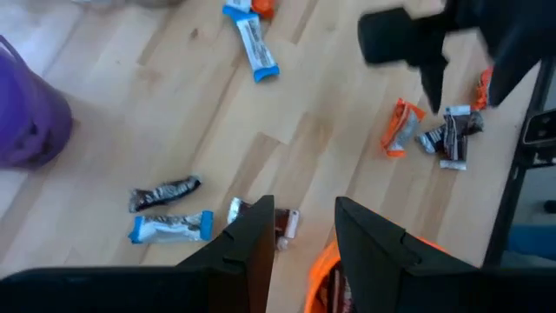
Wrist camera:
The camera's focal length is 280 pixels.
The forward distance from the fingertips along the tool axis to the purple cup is 17.4 centimeters.
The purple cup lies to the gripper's left.
